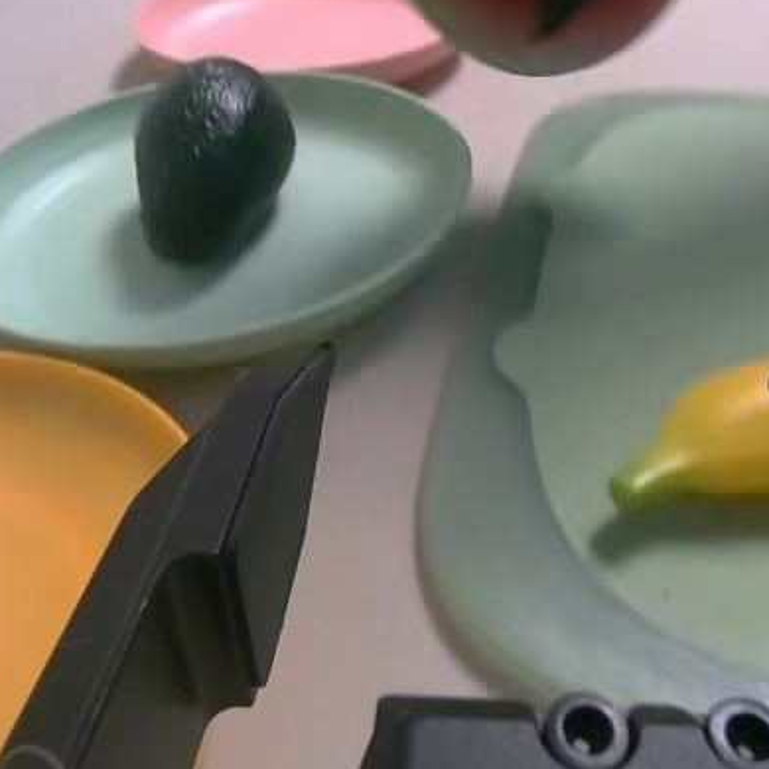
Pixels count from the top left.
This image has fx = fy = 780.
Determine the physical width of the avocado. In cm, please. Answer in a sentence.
It's about 5.6 centimeters across.
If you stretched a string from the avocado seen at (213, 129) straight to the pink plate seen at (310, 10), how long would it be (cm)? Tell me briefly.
Looks like 24.9 centimeters.
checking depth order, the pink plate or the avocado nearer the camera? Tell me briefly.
Should be the avocado.
